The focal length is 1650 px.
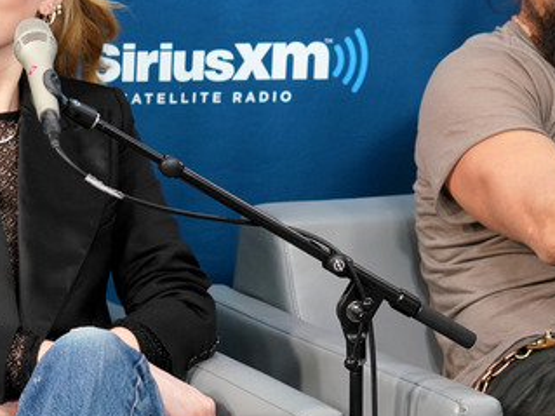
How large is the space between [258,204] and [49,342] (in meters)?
0.94

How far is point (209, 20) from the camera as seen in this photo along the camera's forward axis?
3.27 m

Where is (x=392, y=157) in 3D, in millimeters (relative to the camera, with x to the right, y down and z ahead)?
(241, -106, 3461)

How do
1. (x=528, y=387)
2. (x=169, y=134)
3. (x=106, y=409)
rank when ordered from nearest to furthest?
(x=106, y=409)
(x=528, y=387)
(x=169, y=134)

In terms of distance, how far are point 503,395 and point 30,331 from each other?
0.76 m

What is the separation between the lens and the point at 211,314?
2648 millimetres

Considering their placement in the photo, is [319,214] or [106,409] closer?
[106,409]

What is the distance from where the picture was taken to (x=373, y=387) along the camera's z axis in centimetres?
242

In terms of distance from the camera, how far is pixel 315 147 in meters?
3.40

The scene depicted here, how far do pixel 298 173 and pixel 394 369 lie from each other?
0.91 meters

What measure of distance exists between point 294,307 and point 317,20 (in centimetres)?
70

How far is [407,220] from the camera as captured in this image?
3074mm

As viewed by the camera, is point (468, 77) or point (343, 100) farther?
point (343, 100)

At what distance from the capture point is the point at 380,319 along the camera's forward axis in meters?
2.98

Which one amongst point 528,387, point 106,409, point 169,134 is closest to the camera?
point 106,409

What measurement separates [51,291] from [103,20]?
58 cm

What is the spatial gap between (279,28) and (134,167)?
68 centimetres

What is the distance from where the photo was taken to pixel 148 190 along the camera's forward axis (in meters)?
2.76

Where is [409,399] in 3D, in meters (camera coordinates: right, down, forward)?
(0.20, 0.29, 2.47)

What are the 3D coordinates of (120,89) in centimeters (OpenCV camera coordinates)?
(-28, -21, 296)

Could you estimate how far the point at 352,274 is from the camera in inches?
88.0

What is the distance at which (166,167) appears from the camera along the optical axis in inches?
83.5

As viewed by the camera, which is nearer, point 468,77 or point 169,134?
point 468,77
